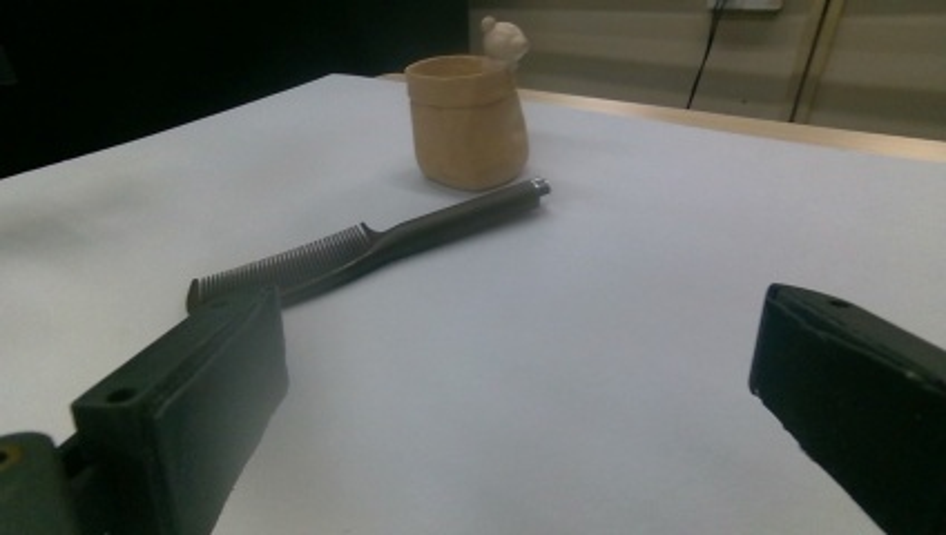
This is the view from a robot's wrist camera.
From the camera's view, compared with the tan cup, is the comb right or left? left
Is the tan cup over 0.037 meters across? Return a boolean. true
